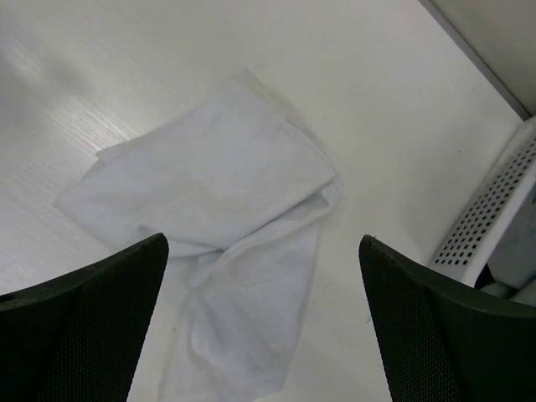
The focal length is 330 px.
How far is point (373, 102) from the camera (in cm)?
40.7
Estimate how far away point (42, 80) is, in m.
0.310
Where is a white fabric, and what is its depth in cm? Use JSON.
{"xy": [233, 182], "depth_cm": 36.0}
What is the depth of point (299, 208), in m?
0.382
